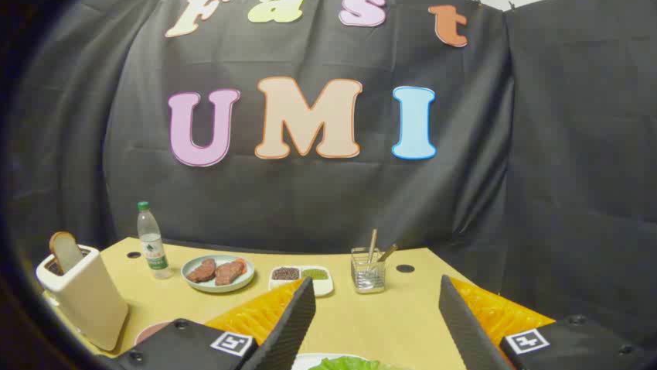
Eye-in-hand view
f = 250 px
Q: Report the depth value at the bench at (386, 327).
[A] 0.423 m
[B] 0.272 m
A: [A]
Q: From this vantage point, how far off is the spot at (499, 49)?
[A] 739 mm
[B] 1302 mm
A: [A]
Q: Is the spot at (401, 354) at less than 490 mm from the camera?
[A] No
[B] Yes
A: [B]
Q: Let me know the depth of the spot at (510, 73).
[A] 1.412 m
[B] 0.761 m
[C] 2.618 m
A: [B]
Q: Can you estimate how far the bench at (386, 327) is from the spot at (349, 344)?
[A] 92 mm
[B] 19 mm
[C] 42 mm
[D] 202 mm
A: [A]
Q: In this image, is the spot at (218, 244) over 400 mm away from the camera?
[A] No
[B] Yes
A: [B]
